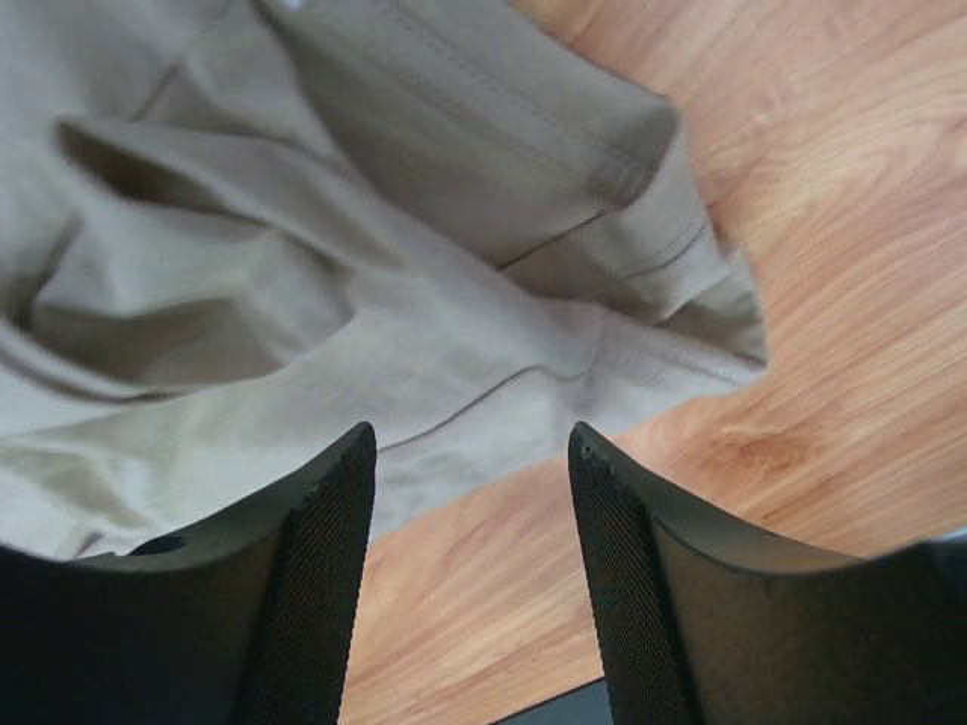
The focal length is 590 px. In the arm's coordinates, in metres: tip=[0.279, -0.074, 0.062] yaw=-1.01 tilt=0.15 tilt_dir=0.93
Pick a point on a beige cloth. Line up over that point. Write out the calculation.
Beige cloth: pixel (293, 219)
Where the gripper would land: (477, 381)
Offset right in the image ≈ -0.038 m
Offset up in the image ≈ 0.054 m
Image right, in the arm's axes = (cos(yaw), sin(yaw)) = (cos(-1.01), sin(-1.01)) = (0.532, -0.847)
Image up, in the arm's axes = (-sin(yaw), cos(yaw)) = (0.847, 0.532)
Move = offset right · image right + offset up · image up = -0.038 · (0.532, -0.847) + 0.054 · (0.847, 0.532) = (0.026, 0.061) m
Goal = tip + move = (0.279, -0.074) + (0.026, 0.061) = (0.305, -0.013) m
Distance to move = √(0.026² + 0.061²) = 0.066 m
Already lined up (within 0.02 m)? 0.066 ≥ 0.02, so no
